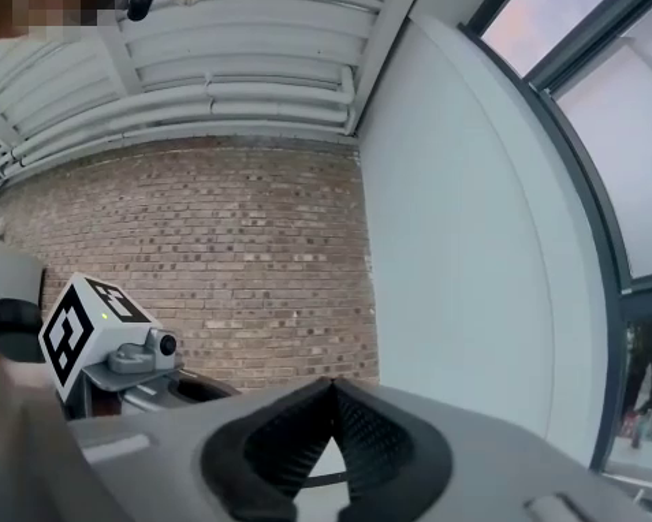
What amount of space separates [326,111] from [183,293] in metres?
1.585

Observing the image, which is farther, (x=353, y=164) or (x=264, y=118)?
(x=353, y=164)

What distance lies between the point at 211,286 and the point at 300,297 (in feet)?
1.787

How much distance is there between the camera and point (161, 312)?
104.5 centimetres

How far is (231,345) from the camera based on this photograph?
3.561 ft

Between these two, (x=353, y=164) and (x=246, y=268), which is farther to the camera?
(x=353, y=164)

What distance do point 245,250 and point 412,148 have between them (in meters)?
1.116

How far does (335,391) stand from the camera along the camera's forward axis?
0.099 meters

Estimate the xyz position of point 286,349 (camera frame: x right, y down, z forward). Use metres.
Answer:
(-0.237, 0.518, 1.142)

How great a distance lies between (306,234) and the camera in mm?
1356

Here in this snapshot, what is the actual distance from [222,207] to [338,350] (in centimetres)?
119.9

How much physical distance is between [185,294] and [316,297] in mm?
807

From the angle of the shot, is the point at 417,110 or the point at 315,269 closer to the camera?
the point at 417,110

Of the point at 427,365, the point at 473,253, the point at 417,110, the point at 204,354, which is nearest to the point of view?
the point at 473,253

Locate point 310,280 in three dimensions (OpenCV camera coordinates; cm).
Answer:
(-9.5, 12.4, 128.2)

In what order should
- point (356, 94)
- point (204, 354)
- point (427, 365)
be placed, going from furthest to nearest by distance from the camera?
point (356, 94) → point (204, 354) → point (427, 365)

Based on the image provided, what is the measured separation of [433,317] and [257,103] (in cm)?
169.7

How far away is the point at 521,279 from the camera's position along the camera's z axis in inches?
16.97

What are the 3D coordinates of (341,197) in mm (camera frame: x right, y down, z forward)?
(109, -469, 1488)

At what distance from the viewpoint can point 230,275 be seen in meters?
1.190

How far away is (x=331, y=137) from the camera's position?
63.38 inches

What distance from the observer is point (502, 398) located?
0.417 metres

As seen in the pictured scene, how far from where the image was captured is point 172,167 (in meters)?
1.288
